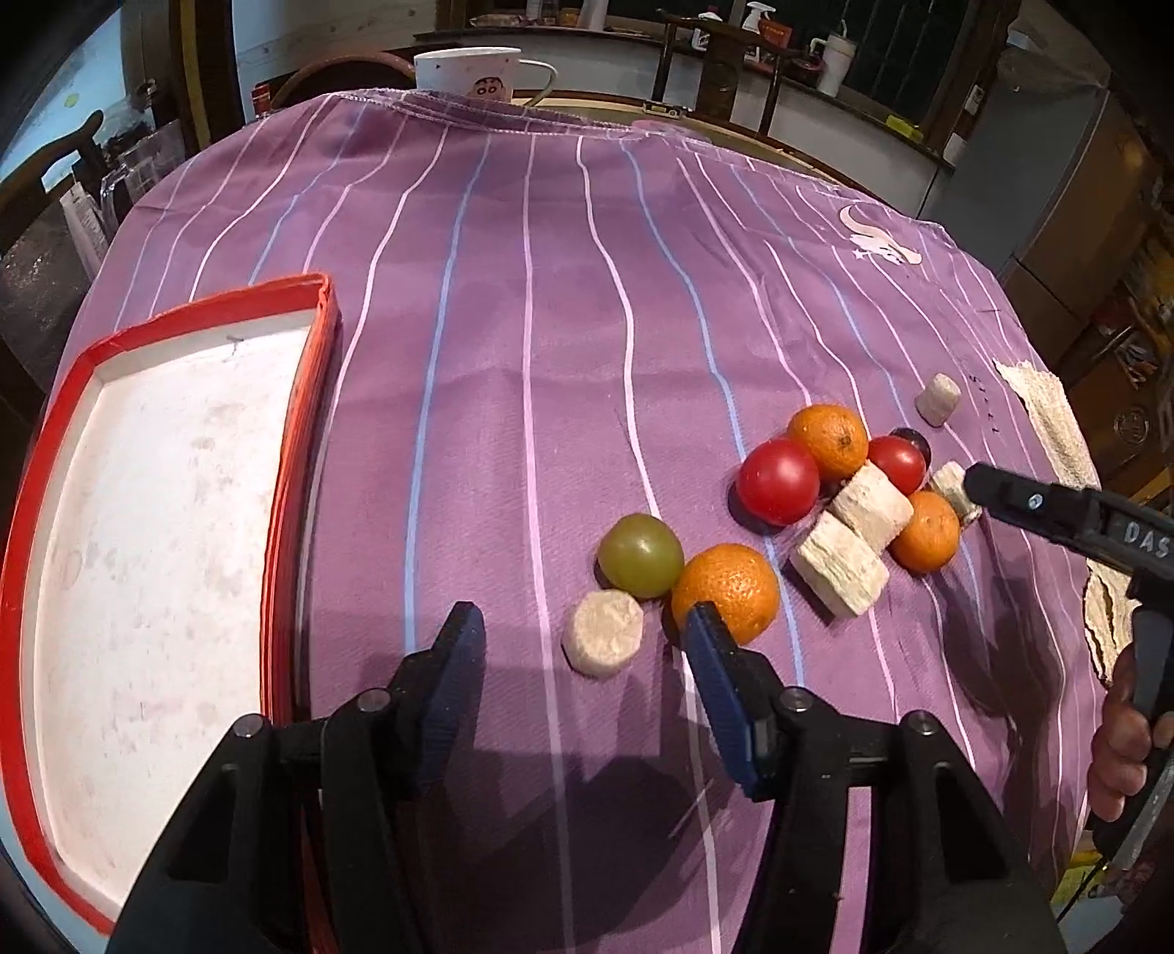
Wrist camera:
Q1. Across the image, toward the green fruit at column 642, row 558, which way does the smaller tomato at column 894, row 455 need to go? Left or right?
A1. left

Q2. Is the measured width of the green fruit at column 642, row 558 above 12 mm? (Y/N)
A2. Y

